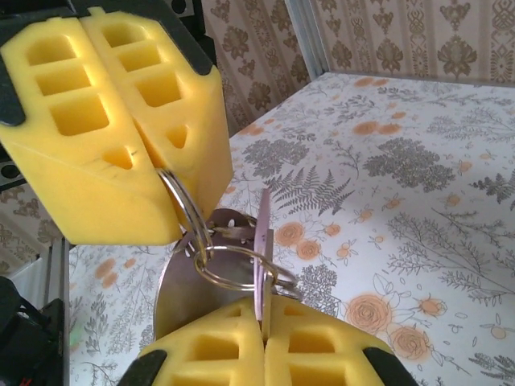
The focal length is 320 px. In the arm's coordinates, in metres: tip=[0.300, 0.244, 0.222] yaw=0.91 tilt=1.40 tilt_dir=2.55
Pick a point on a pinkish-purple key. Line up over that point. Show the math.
Pinkish-purple key: pixel (263, 237)
Going straight down, the gripper lands at: (263, 312)
Offset right in the image: about 0.008 m
Offset up in the image: about 0.010 m
Image right, in the arm's axes = (cos(yaw), sin(yaw)) = (cos(0.91), sin(0.91)) = (0.614, 0.790)
Image up, in the arm's axes = (-sin(yaw), cos(yaw)) = (-0.790, 0.614)
Move = offset right * image right + offset up * image up = 0.008 * (0.614, 0.790) + 0.010 * (-0.790, 0.614) = (-0.003, 0.012) m
New position = tip + move = (0.300, 0.244) + (-0.003, 0.012) = (0.297, 0.256) m
Distance to move = sqrt((-0.003)^2 + 0.012^2) = 0.012 m
Lined up before moving (within 0.02 m)? 0.012 < 0.02, so yes
